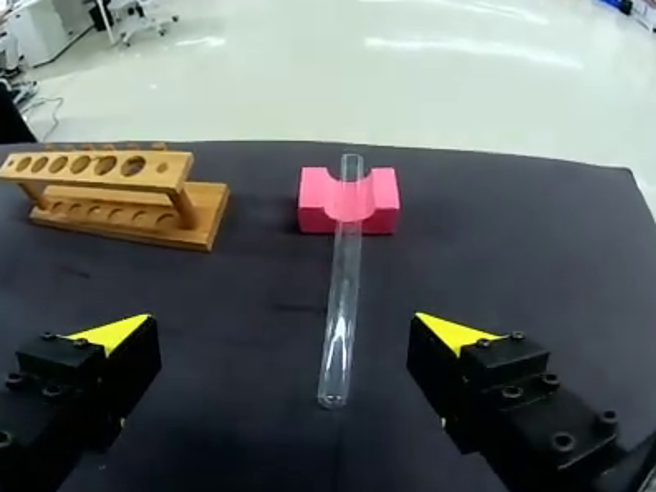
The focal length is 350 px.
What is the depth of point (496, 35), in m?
2.253
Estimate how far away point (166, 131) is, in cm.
171.6
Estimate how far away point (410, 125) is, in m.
1.600
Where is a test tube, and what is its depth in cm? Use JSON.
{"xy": [338, 345], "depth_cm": 23.1}
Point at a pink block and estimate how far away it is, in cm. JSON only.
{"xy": [323, 207], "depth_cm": 27.4}
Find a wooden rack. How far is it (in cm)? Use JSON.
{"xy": [88, 184], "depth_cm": 24.9}
